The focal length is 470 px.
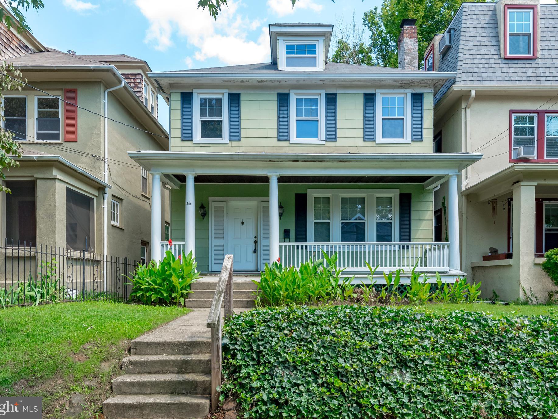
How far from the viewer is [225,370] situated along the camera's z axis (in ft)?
17.2

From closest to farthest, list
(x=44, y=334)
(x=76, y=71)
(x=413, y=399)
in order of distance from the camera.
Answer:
(x=413, y=399), (x=44, y=334), (x=76, y=71)

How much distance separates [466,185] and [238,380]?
1009cm

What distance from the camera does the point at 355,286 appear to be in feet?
33.7

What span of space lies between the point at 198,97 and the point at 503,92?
27.9 ft

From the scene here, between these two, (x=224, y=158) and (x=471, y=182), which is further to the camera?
(x=471, y=182)

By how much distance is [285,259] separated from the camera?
481 inches

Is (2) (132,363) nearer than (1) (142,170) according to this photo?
Yes

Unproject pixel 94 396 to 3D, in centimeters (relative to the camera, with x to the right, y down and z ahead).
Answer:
(-200, 203, 511)

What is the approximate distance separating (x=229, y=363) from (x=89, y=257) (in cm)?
754

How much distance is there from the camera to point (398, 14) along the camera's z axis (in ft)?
77.7

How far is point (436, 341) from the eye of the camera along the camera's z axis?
5299 mm

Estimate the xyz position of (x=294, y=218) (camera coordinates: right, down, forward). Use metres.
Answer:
(0.44, 0.26, 13.16)

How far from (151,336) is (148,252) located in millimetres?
12035

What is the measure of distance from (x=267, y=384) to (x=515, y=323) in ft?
9.85

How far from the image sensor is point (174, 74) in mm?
12060

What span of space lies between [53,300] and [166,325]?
3157 millimetres

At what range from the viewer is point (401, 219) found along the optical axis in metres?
13.0

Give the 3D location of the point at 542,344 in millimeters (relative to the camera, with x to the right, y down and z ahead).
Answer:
(3011, 1543, 5288)

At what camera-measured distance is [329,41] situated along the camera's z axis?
13.2 meters

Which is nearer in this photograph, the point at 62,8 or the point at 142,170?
the point at 62,8

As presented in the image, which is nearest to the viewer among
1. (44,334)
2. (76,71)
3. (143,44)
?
(44,334)

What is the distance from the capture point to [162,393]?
5260mm
